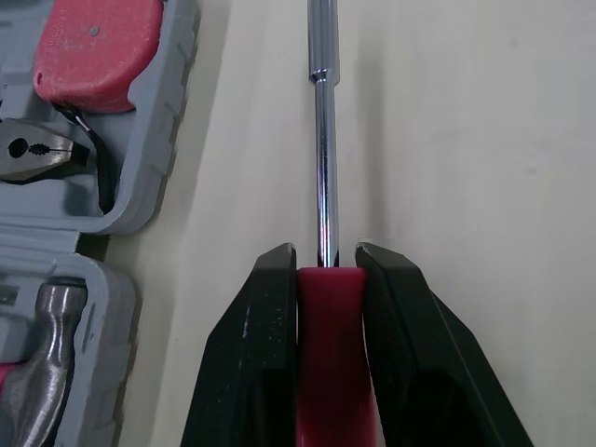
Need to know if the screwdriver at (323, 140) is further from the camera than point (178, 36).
No
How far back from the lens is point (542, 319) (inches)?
It's 4 in away.
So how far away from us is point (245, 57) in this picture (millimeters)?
149 mm or so.
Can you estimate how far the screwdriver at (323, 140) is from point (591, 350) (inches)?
About 4 in, straight-line.
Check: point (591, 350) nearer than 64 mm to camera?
No
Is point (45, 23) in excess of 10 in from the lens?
No
